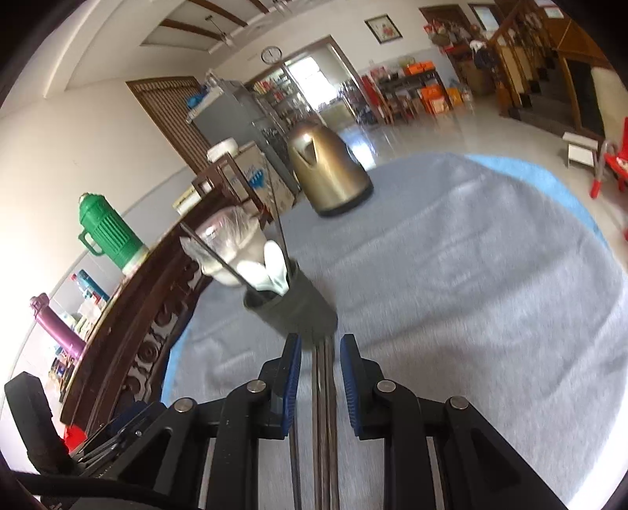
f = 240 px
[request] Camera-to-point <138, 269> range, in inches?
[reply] 19.8
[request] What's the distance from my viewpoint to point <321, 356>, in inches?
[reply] 11.2
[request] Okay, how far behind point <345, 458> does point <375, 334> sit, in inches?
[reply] 3.5
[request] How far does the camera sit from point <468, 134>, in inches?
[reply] 72.2
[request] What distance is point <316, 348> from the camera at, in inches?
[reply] 11.6
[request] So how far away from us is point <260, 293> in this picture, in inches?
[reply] 11.7
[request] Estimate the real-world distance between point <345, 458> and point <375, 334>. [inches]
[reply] 5.8
